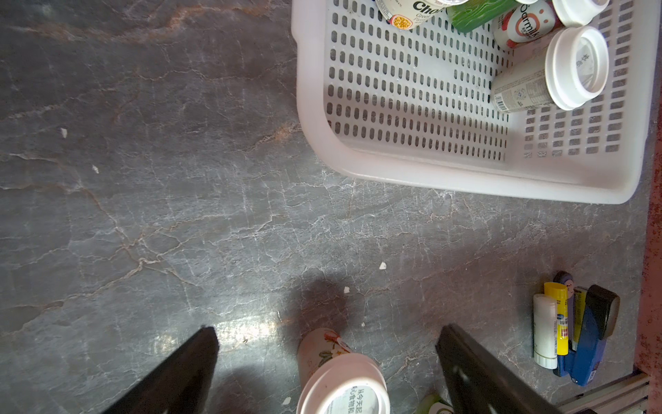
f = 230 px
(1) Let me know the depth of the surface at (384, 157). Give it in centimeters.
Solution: Roughly 13 cm.
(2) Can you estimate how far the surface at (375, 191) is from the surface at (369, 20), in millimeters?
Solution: Best guess: 162 mm.
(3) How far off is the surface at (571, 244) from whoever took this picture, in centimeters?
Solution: Somewhere near 38 cm.
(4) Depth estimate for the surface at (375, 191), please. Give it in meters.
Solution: Roughly 0.25 m.
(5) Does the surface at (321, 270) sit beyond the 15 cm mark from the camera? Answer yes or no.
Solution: yes
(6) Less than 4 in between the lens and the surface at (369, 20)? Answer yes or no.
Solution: no
